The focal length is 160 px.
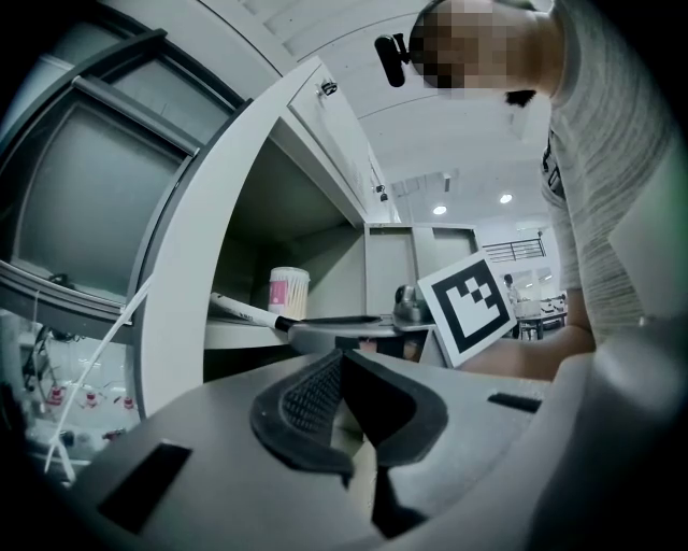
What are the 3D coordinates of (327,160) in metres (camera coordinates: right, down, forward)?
(-0.025, -0.169, 0.212)

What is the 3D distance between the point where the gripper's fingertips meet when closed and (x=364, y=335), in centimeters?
1.3

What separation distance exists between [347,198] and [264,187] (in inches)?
5.86

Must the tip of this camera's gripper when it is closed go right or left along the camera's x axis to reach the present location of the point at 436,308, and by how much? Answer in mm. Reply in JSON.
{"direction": "right", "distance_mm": 53}

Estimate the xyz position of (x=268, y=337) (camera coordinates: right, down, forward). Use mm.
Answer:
(-83, 69, 161)

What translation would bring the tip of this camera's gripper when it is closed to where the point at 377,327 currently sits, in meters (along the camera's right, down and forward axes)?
(0.017, -0.014, 0.006)

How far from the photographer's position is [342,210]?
28.5 centimetres

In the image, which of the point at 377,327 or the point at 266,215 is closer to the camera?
the point at 377,327

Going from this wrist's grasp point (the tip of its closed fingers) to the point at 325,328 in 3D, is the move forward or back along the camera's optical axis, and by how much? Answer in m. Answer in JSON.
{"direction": "forward", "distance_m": 0.020}

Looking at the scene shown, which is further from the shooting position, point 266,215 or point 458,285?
point 266,215

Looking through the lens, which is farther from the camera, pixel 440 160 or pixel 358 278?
pixel 440 160

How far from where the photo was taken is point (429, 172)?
150.2 cm

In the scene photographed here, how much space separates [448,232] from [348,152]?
0.274 meters

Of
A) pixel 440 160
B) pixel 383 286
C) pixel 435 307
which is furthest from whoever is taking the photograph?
pixel 440 160

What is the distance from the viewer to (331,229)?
1.307 feet

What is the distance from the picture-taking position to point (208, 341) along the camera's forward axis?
0.106 metres

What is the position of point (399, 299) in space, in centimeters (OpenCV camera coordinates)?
(5.7, 2.6, 16.2)

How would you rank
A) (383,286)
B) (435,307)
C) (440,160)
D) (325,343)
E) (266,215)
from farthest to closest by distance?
(440,160) > (266,215) > (383,286) > (325,343) > (435,307)

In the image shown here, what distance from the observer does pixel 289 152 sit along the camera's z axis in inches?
6.62

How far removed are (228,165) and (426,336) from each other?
17.3cm

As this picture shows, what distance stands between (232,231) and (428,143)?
2.036 m

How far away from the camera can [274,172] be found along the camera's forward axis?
0.720 feet

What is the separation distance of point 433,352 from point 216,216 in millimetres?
159

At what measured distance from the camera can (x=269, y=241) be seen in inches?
18.52

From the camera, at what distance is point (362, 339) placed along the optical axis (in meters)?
0.118

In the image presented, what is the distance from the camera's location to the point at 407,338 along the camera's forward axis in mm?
110

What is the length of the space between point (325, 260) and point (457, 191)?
17.287 feet
